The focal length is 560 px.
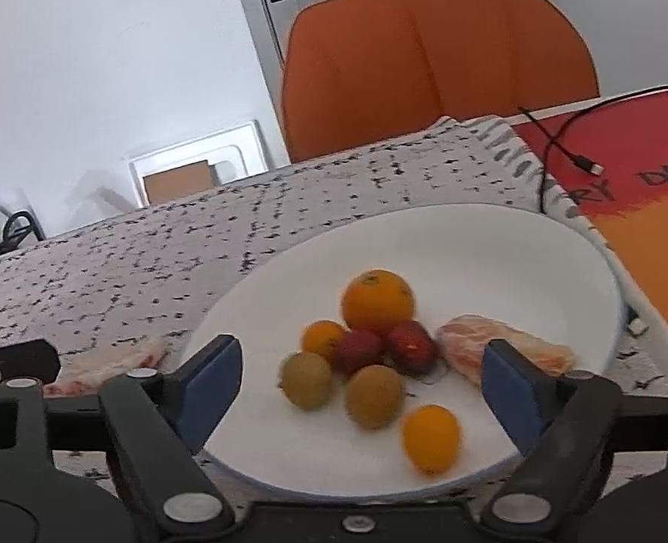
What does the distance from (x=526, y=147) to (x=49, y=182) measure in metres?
1.85

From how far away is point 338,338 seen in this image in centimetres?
26.1

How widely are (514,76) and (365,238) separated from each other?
57.2cm

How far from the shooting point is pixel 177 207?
0.57 metres

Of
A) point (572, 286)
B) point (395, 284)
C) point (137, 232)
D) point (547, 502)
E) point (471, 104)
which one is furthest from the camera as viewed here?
point (471, 104)

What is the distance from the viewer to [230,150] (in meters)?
1.77

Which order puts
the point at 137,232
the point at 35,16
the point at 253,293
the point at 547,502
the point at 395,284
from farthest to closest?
the point at 35,16 > the point at 137,232 > the point at 253,293 > the point at 395,284 > the point at 547,502

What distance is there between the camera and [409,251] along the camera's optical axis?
31.9cm

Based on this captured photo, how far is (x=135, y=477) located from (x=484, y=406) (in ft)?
0.60

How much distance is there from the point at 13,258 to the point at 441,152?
1.678 feet

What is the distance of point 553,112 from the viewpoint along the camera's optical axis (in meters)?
0.54

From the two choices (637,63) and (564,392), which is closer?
(564,392)

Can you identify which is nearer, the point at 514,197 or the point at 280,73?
the point at 514,197

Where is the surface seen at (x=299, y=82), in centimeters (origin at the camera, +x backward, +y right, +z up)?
(-73.6, -4.8, 25.7)

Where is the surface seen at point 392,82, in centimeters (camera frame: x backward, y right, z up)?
(-78.1, 8.5, 27.6)

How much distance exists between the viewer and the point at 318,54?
747 millimetres

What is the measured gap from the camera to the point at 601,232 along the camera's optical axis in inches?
12.84

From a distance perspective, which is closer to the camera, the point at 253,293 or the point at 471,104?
the point at 253,293

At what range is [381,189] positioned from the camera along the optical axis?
45.9cm

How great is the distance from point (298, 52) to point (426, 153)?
0.35m

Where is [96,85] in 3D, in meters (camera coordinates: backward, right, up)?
(-1.665, -0.798, 0.597)

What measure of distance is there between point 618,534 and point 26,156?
2.11 metres

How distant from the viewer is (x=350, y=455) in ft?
0.73
